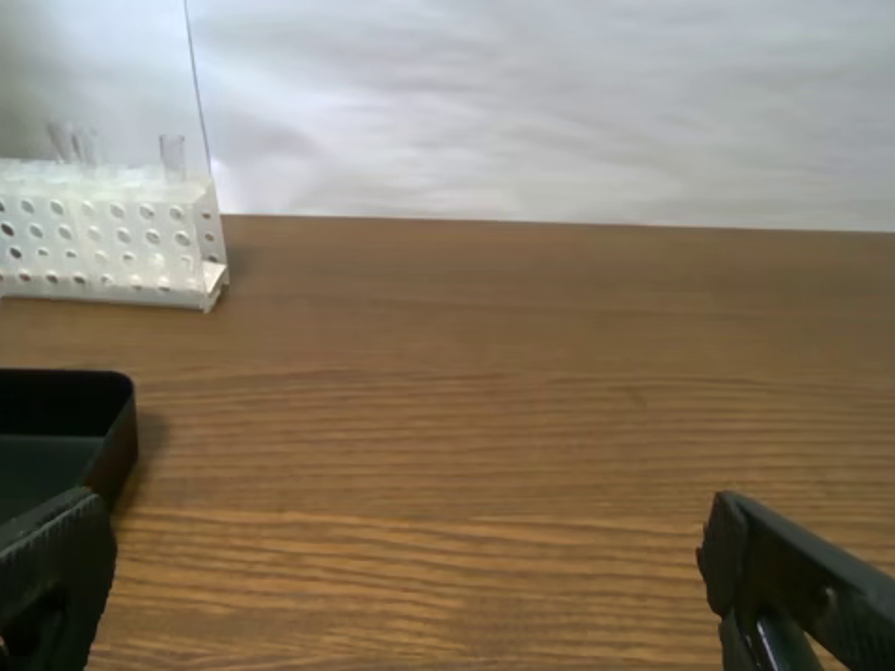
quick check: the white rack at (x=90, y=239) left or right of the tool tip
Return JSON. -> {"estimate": "left"}
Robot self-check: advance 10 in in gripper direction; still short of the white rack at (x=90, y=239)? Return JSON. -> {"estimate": true}
